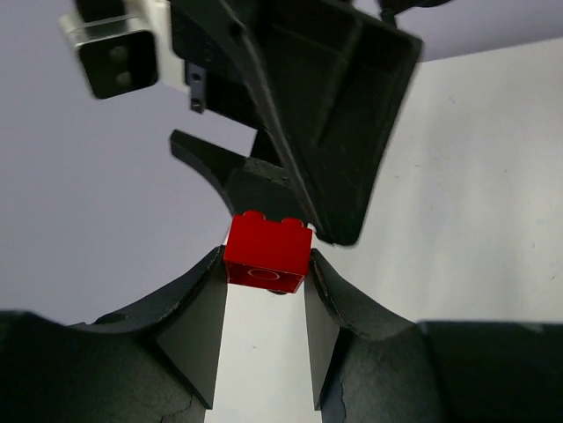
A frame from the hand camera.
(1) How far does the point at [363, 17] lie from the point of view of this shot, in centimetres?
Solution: 11.9 cm
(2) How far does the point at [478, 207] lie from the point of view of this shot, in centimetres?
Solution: 47.6 cm
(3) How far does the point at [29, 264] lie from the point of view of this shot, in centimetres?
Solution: 39.8 cm
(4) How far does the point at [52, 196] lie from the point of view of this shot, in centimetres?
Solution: 41.4 cm
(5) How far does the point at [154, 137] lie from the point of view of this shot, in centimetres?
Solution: 52.9 cm
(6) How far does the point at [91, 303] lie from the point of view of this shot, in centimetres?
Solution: 46.1 cm
